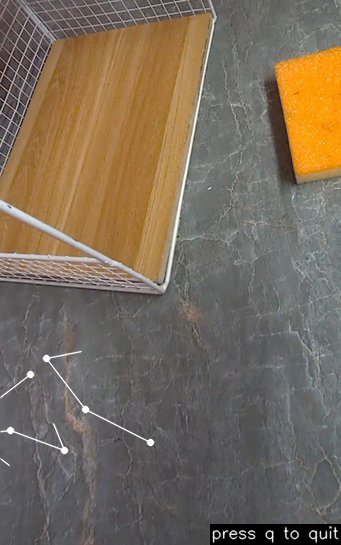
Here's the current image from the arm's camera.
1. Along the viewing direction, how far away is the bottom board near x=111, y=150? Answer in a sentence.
From where the picture was taken, the bottom board near x=111, y=150 is about 0.355 m away.
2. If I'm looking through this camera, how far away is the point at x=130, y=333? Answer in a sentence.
The depth of the point at x=130, y=333 is 0.315 m.
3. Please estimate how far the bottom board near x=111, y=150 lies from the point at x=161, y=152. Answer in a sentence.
The distance of the bottom board near x=111, y=150 from the point at x=161, y=152 is about 0.051 m.
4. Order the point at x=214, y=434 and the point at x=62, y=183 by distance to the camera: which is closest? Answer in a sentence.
Between the point at x=214, y=434 and the point at x=62, y=183, the lens is nearest to the point at x=214, y=434.
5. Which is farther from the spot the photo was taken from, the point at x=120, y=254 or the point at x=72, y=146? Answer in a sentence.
Checking the point at x=120, y=254 against the point at x=72, y=146, the farther from the camera turns out to be the point at x=72, y=146.
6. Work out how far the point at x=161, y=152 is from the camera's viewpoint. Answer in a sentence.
Seen from the camera, the point at x=161, y=152 lies at a depth of 0.332 m.
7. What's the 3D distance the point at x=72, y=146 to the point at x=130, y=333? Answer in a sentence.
The segment joining the point at x=72, y=146 and the point at x=130, y=333 has a length of 0.193 m.
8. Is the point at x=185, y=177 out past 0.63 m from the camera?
No
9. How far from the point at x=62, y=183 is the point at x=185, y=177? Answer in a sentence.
The segment joining the point at x=185, y=177 and the point at x=62, y=183 has a length of 0.115 m.
